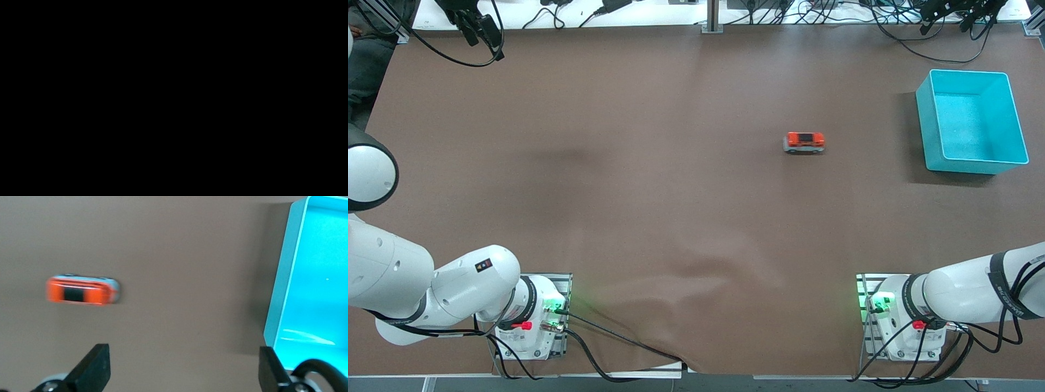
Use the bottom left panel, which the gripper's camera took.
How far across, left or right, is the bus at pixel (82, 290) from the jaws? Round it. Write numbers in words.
twenty-three centimetres to the left
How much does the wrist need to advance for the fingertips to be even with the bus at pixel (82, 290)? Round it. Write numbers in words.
thirty-four centimetres
